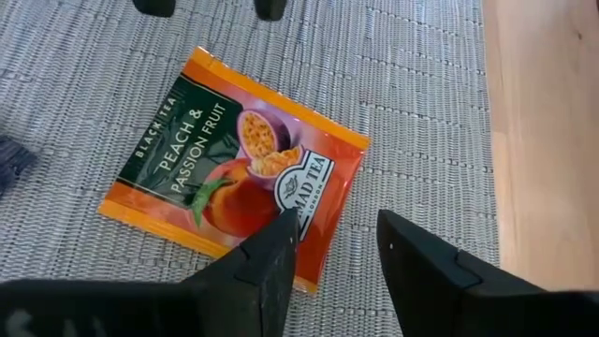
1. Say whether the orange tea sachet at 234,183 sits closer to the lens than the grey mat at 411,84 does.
Yes
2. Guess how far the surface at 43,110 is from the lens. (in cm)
10.5
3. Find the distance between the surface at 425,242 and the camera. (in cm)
7.7
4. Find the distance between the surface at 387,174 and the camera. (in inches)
5.4
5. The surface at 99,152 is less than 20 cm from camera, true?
Yes
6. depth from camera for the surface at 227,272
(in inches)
2.4
